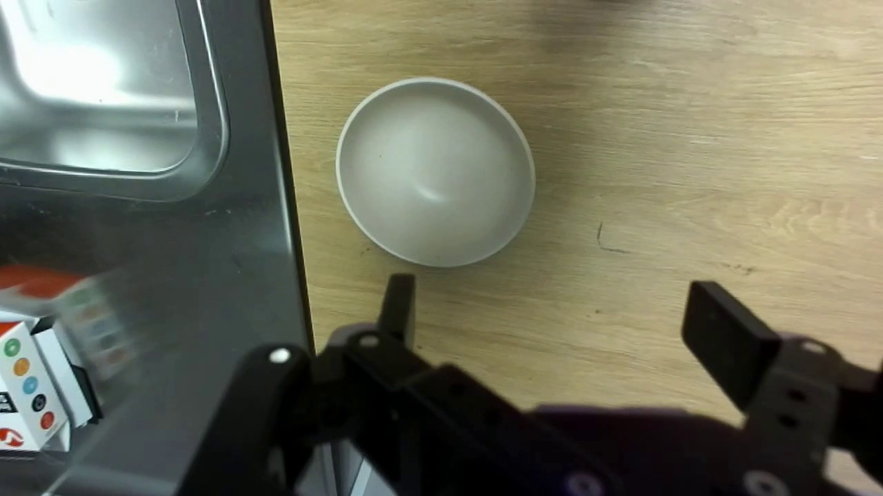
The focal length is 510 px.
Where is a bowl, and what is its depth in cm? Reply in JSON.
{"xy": [436, 171], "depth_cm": 42.1}
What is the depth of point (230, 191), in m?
0.471
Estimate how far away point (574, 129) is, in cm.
39.1
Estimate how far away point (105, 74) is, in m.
0.434
